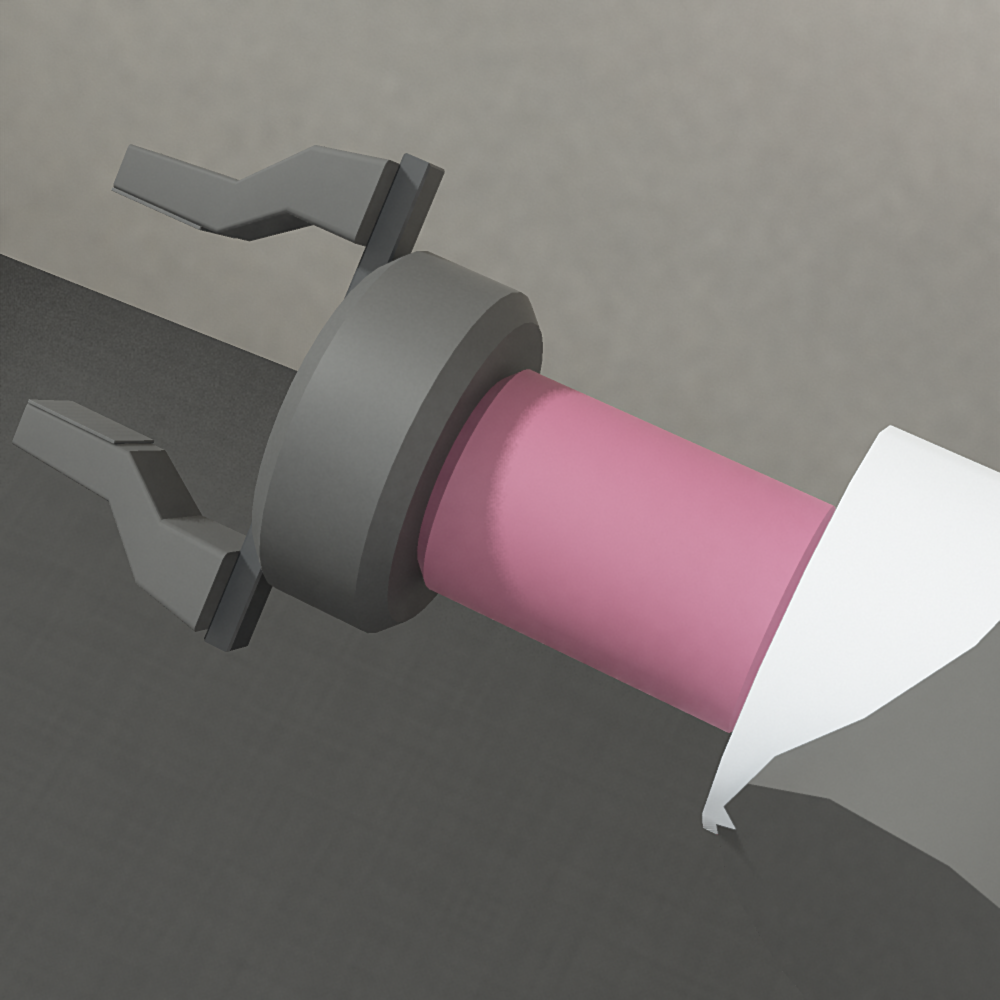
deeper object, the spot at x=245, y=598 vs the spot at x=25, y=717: the spot at x=25, y=717
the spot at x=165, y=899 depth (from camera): 56.6 cm
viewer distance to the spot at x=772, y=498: 37.1 cm
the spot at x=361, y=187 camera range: 38.7 cm
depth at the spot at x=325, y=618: 61.0 cm
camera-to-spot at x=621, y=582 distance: 36.6 cm
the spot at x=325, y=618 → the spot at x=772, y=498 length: 26.3 cm
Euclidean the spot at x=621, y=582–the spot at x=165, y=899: 25.0 cm
